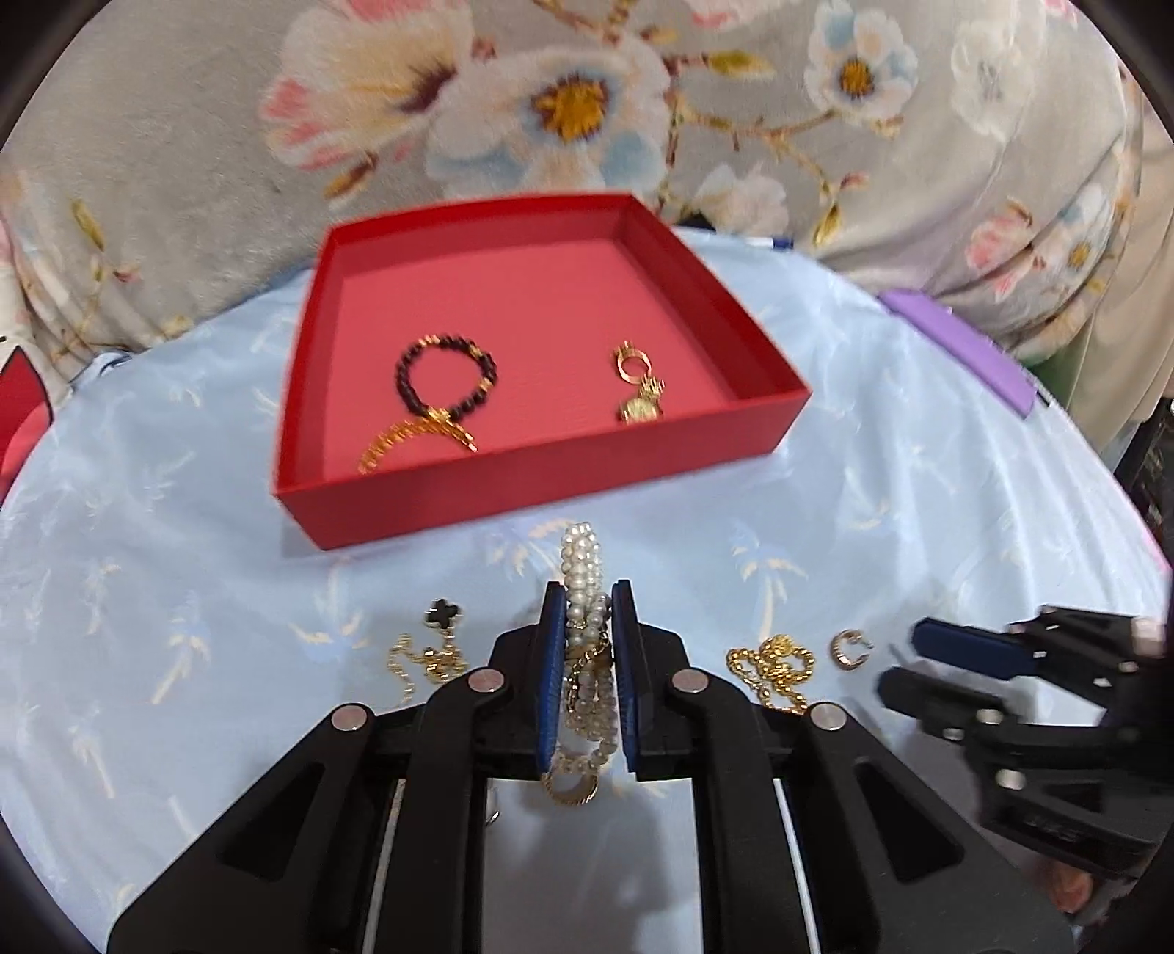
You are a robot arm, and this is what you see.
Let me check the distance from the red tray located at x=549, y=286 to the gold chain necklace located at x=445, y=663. 10.1 inches
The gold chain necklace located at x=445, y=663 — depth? 5.8 inches
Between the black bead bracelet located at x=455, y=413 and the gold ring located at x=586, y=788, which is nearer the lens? the gold ring
